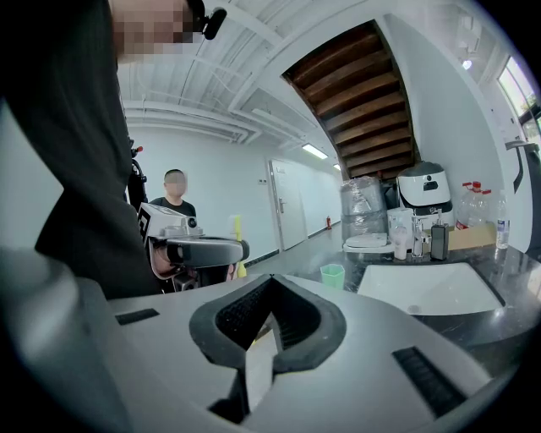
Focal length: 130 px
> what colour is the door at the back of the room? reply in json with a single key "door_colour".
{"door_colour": "white"}
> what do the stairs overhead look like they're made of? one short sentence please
the stairs look like they're made of wood.
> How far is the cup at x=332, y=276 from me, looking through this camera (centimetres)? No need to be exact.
29
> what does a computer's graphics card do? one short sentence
it processes and renders the images that get shown on the screen.
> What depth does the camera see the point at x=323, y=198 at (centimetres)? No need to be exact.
404
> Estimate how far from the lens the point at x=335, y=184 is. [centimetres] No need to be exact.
492
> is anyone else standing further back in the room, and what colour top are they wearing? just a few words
yes, a black top
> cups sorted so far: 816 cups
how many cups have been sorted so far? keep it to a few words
816 cups
